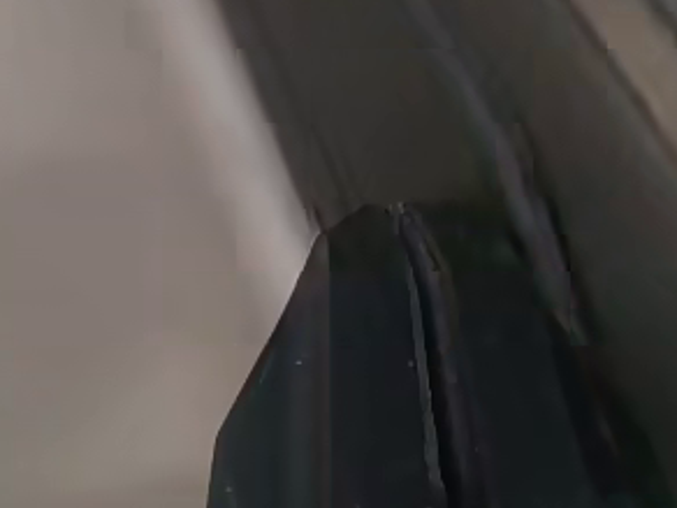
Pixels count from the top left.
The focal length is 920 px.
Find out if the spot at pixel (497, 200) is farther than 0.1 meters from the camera no
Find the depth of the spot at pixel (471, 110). around 8.7 centimeters
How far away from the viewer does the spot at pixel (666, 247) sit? around 7.2 centimeters
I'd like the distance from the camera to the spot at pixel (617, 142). around 7.5 centimeters
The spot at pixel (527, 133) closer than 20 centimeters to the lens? yes
